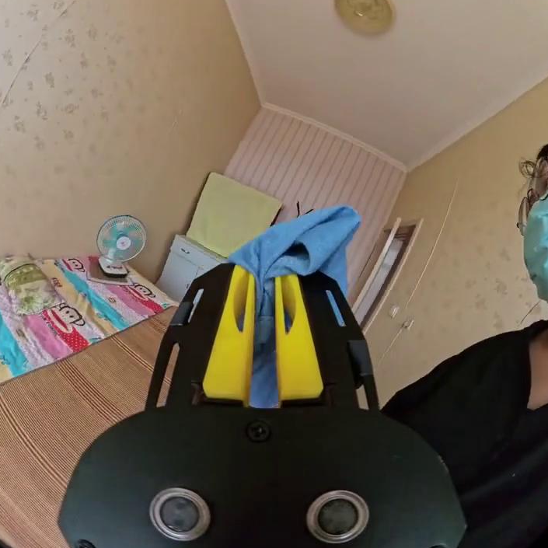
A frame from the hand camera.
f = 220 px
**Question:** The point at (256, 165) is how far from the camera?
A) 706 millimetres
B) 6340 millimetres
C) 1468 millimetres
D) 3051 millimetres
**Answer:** D)

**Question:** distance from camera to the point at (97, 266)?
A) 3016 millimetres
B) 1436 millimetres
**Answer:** B)

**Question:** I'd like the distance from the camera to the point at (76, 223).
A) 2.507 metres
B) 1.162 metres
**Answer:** B)

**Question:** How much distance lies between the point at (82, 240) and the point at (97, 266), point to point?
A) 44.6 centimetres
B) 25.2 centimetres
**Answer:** B)

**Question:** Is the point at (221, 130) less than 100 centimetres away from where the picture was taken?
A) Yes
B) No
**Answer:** B)

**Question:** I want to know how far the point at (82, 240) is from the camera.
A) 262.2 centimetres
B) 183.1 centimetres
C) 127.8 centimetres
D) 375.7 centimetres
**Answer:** C)

